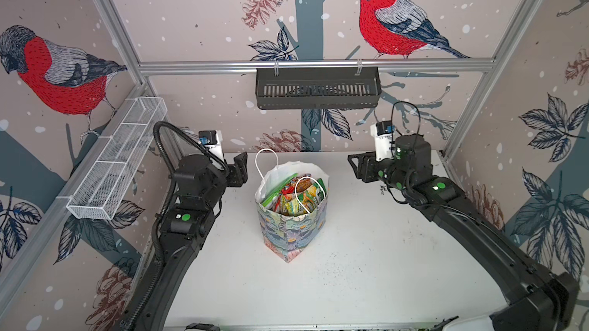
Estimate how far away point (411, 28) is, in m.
0.884
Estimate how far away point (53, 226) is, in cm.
60.0
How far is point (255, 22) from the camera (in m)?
0.871
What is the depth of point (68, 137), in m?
0.699
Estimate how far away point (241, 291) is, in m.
0.875
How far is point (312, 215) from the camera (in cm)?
74.7
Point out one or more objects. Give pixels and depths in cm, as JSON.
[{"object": "white wire mesh shelf", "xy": [98, 196], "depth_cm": 71.0}, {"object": "horizontal aluminium frame bar", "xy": [259, 67], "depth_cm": 93.2}]
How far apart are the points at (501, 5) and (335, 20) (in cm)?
48.3
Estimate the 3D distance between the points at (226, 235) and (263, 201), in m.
0.262
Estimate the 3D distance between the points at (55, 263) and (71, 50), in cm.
52.5
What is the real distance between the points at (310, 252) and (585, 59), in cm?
85.9
